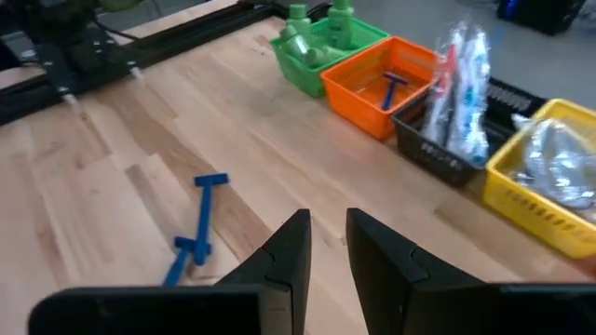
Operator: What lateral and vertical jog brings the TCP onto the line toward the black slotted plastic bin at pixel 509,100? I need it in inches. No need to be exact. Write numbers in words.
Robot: right: ten inches, up: zero inches
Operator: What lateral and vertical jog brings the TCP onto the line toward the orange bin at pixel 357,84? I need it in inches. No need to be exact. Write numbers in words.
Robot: right: three inches, up: one inch
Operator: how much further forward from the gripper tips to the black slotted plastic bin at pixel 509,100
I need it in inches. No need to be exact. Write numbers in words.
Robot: eleven inches
